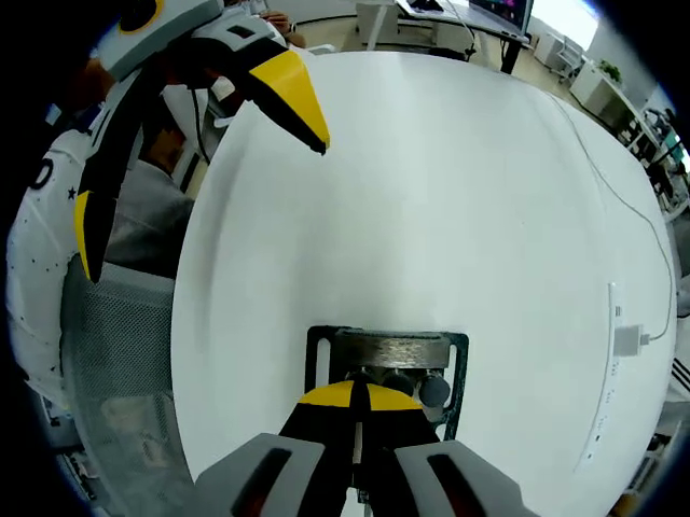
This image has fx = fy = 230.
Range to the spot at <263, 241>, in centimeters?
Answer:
21.3 cm
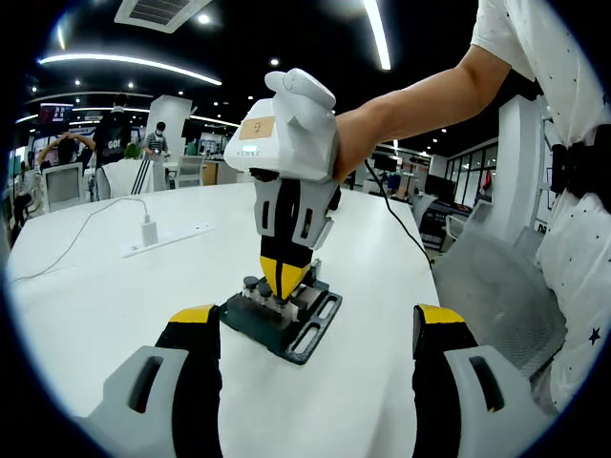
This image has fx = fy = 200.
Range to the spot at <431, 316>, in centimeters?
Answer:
8.4 cm
